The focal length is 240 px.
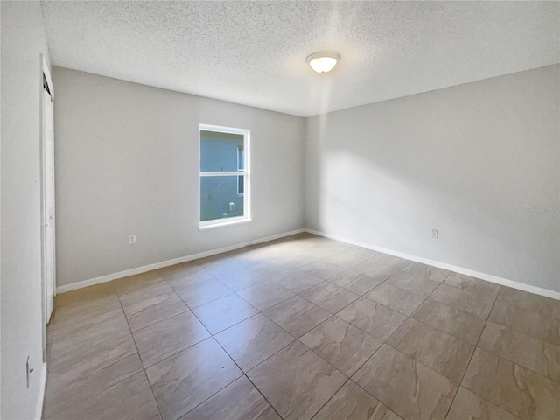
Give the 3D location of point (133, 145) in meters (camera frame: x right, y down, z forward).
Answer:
(-1.85, -0.81, 3.08)

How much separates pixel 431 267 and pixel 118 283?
163 inches

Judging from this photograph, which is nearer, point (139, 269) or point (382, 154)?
point (139, 269)

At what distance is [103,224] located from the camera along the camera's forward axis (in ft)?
9.66

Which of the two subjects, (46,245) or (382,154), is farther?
(382,154)

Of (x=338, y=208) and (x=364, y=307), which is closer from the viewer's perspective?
(x=364, y=307)

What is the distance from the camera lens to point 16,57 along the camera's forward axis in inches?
44.6

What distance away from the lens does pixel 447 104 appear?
3.21 meters

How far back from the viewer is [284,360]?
1764 millimetres

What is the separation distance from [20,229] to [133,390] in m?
1.14

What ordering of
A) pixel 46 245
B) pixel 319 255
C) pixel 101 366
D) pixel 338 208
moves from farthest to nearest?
pixel 338 208 → pixel 319 255 → pixel 46 245 → pixel 101 366

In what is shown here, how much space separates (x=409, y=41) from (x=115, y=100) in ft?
10.5

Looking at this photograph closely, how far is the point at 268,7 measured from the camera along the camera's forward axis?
170cm

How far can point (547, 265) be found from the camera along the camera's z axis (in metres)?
2.65

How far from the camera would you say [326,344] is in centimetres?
193

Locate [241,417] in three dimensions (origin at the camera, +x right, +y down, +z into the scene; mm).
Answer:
(-210, 1147, 1350)

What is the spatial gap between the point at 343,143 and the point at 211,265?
10.2 ft

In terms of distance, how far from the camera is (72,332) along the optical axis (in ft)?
6.75

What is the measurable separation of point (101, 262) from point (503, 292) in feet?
15.4

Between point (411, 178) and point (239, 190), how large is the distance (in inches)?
113

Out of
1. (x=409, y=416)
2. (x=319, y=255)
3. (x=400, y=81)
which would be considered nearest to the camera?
(x=409, y=416)

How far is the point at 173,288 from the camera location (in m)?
2.84

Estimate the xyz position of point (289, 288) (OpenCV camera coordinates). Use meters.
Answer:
(0.11, 0.91, 2.85)
